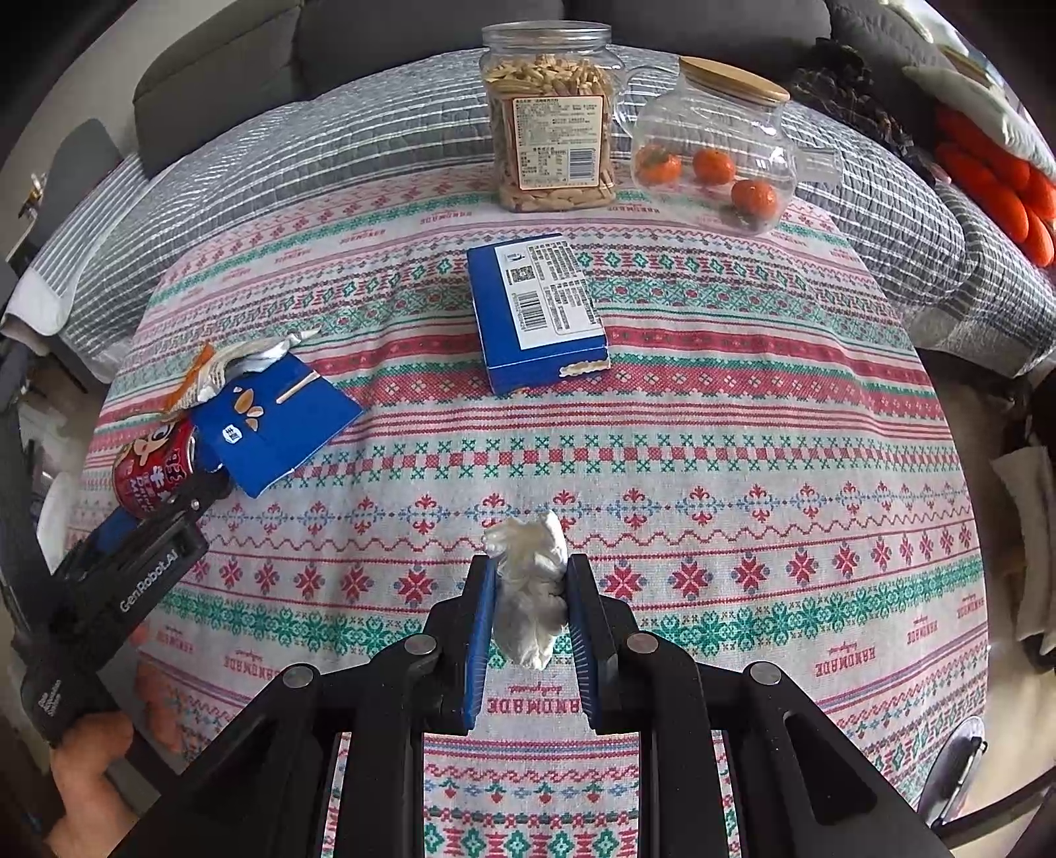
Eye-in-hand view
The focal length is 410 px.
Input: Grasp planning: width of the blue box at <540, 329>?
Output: I'd estimate 2.2 in.
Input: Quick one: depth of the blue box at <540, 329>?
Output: The camera is 7.0 in from the blue box at <540, 329>.
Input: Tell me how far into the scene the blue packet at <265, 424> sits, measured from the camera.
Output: Roughly 6.6 in from the viewpoint.
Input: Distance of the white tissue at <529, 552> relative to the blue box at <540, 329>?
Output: It comes to 4.3 in.
